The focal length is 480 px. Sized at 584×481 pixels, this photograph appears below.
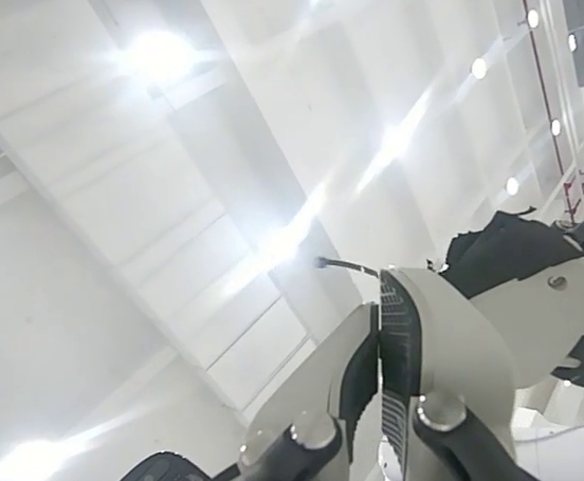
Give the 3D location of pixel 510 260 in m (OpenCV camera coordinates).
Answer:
(0.070, 0.007, 0.141)

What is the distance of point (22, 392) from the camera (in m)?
3.696

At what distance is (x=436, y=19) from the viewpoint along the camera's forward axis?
558.7 cm

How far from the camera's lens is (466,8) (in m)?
5.812

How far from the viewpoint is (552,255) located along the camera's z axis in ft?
0.458

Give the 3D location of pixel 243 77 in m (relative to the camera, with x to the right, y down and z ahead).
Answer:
(-0.359, -1.392, 4.490)

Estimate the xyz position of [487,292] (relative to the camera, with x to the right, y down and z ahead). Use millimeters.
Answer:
(62, 17, 140)

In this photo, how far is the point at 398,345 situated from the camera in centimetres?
10.6

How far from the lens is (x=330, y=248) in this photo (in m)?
5.056

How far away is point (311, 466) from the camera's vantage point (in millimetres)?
79

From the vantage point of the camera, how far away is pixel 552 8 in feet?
20.853

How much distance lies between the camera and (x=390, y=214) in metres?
5.435

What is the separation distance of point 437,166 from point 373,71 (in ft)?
4.546
